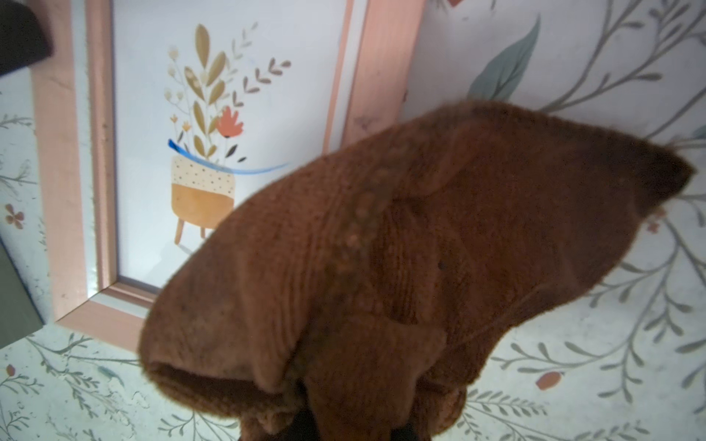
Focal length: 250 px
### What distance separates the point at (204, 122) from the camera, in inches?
Around 4.1 inches

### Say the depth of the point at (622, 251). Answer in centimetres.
Around 8.7 centimetres

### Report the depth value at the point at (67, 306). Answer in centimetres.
Around 12.5 centimetres

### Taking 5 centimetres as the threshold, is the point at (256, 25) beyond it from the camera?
Yes

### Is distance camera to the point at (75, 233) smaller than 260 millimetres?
Yes

